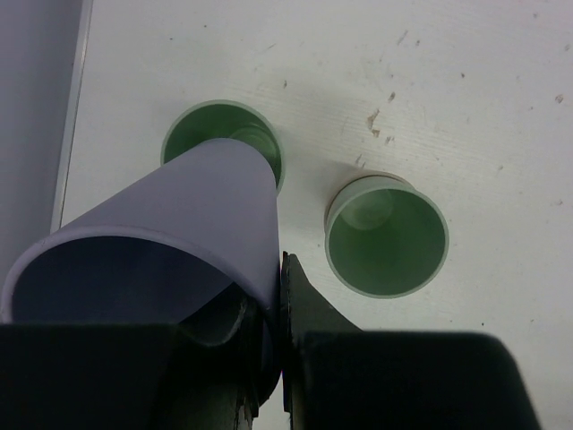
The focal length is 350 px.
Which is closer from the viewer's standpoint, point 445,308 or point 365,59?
point 365,59

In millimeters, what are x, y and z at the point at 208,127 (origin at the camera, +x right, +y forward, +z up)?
(-66, 275, 71)

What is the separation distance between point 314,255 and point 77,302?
28.8 cm

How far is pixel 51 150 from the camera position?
1.253 feet

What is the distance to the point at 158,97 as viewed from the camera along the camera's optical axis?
35.9 centimetres

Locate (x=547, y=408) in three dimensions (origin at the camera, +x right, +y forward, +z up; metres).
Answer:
(0.309, 0.418, -0.231)

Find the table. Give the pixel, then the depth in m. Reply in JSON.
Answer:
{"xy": [466, 81], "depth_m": 0.342}

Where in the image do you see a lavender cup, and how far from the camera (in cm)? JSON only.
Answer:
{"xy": [192, 224], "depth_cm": 9.3}

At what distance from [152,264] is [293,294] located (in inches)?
3.09

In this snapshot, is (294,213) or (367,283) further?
(294,213)

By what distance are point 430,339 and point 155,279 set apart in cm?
13.1

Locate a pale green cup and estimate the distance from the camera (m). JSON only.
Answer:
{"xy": [192, 121], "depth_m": 0.249}

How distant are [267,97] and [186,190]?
0.883 feet

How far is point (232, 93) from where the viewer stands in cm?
35.5

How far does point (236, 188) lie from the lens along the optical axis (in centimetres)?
12.7

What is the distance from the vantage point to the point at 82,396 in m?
0.031

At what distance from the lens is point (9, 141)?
0.350 m

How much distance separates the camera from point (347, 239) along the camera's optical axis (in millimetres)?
309

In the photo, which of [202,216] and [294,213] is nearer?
[202,216]

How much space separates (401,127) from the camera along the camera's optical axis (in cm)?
35.4
